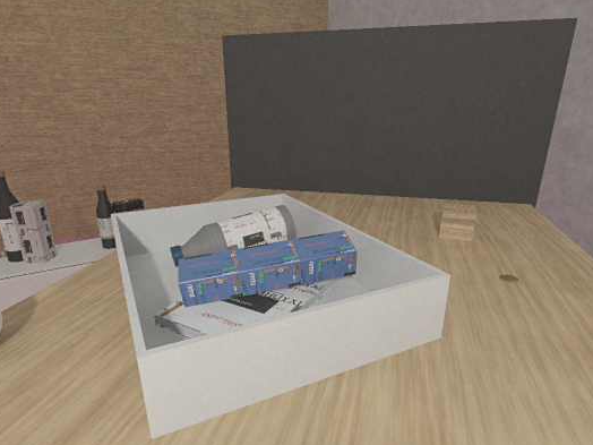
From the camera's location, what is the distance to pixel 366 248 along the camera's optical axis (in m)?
0.508

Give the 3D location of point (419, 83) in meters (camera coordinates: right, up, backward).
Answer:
(0.289, 0.325, -0.933)

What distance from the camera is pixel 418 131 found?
37.94 inches

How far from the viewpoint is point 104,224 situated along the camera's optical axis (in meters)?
1.379

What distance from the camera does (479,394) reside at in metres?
0.335

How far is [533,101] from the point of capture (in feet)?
2.902

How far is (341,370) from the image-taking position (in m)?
0.361

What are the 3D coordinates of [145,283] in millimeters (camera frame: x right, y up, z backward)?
(-210, -86, -533)

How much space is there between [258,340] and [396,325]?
0.147m

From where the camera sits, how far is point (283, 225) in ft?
1.941

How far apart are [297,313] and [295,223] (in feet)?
1.228

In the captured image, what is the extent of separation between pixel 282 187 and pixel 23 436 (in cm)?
86.6

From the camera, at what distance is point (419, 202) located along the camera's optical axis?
3.174 ft

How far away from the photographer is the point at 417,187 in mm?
1002

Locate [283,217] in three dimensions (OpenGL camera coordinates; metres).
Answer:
(-0.020, 0.006, -0.595)

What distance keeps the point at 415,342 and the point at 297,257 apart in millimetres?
159

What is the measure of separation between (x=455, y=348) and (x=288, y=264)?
199 mm

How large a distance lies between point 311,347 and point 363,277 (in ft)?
0.671
